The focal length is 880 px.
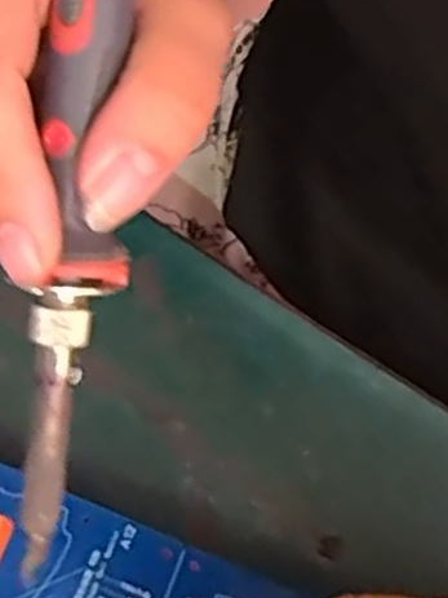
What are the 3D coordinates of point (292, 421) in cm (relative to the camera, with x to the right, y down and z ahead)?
(2.0, 3.6, 26.9)

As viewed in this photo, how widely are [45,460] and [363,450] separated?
10.7 centimetres

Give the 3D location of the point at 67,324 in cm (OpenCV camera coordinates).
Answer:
(-3.4, 0.5, 19.1)

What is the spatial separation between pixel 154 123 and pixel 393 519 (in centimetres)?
14.3

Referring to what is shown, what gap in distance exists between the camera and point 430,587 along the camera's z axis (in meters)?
0.26

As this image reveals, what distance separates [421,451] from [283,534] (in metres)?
0.05

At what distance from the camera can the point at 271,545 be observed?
0.846 feet

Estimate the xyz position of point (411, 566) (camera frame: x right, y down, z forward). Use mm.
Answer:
(51, 73, 258)

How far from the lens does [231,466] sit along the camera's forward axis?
0.26 metres

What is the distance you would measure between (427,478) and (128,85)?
152 mm

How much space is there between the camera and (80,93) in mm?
179

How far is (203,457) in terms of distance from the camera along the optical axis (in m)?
0.26

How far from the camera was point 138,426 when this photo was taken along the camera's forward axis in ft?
0.87

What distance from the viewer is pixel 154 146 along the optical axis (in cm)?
17.8

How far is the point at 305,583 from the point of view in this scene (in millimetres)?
255

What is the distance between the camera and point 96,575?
228 mm

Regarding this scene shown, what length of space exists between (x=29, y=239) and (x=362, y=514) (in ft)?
0.46
